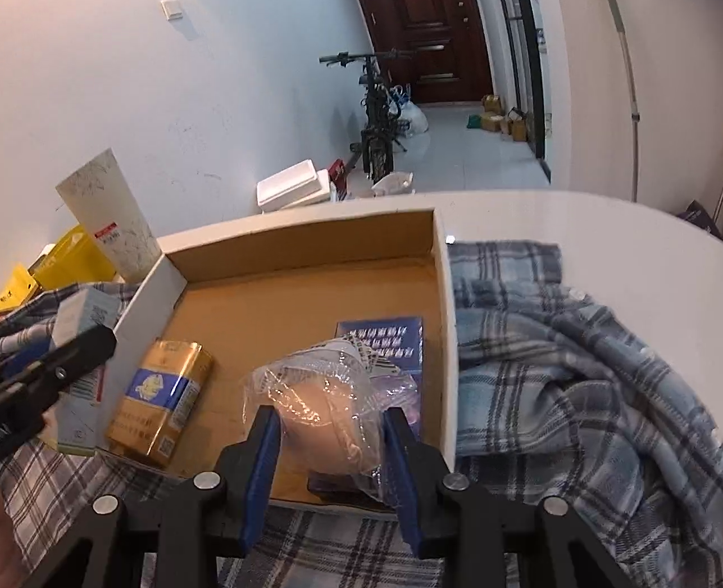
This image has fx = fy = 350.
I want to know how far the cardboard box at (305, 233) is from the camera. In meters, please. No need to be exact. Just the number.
0.25
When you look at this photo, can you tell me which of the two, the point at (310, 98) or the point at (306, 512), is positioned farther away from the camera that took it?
point at (310, 98)
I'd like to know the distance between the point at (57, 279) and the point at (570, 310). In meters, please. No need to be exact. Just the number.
0.54
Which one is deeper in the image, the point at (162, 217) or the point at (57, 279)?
point at (162, 217)
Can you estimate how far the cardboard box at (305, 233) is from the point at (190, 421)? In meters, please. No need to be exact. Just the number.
0.16
